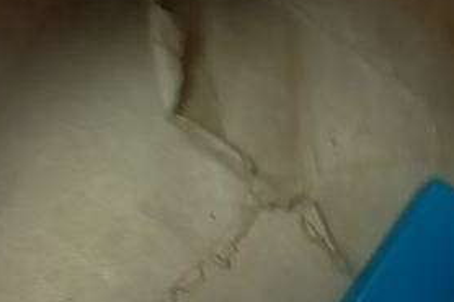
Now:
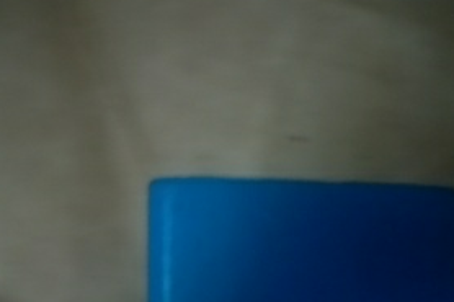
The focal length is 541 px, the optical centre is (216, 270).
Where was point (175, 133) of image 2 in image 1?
[321, 115]
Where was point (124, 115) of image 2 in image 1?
[305, 104]
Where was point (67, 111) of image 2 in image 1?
[285, 98]
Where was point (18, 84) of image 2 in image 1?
[270, 82]
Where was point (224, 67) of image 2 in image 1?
[345, 94]
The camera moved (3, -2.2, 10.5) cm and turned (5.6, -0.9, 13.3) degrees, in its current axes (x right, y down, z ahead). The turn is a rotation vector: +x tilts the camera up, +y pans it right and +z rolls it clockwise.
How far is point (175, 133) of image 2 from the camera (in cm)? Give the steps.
In image 1: (321, 115)
Lens distortion: small
Without the rotation = (321, 115) rotated by (-5.6, 0.9, -13.3) degrees = (295, 150)
Shift in x = 295 - 175 = 120 px
Pixels from centre = 295 - 216 = 79 px
Depth = (focal length * move right - pixels from centre * move ahead) / shift = (541 * 3 - 79 * 10.5) / 120 = (1623 - 829.5) / 120 = 793.5 / 120 = 6.6 cm
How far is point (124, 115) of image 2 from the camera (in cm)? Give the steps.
In image 1: (305, 104)
Lens distortion: small
Without the rotation = (305, 104) rotated by (-5.6, 0.9, -13.3) degrees = (278, 143)
Shift in x = 278 - 124 = 154 px
Pixels from centre = 278 - 216 = 62 px
Depth = (focal length * move right - pixels from centre * move ahead) / shift = (541 * 3 - 62 * 10.5) / 154 = (1623 - 651) / 154 = 972 / 154 = 6.3 cm
